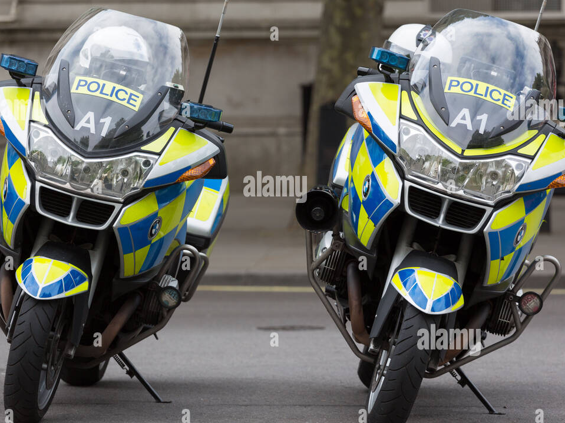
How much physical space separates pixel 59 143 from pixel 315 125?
56.4 feet

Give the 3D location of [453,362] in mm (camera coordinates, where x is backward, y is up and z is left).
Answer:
(-11291, -680, -773)

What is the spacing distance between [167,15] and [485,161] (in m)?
27.7

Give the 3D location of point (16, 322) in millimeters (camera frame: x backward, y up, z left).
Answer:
(-10762, -476, 1144)

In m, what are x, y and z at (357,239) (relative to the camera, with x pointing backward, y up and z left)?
(-11.60, -0.13, -0.35)

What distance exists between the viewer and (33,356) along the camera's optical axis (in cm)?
1050

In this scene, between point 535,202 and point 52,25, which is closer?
point 535,202

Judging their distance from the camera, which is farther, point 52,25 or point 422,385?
point 52,25

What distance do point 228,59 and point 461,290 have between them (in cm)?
2782

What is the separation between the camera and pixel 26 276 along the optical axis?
35.0 ft

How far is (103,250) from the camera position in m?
11.2

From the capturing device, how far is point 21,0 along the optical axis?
126 feet

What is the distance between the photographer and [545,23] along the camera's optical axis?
39.8 metres

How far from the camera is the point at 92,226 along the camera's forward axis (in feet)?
35.8

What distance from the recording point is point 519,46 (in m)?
11.4

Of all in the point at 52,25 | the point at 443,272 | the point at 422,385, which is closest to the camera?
the point at 443,272

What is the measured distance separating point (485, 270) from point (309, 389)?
2832 millimetres

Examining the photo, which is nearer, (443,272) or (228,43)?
(443,272)

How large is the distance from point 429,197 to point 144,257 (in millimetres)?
1445

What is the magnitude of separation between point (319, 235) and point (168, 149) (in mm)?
1830

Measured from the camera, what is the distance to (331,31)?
91.4ft

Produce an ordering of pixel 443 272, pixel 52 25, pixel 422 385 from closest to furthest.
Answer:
pixel 443 272
pixel 422 385
pixel 52 25

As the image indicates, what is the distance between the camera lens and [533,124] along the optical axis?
36.3 ft
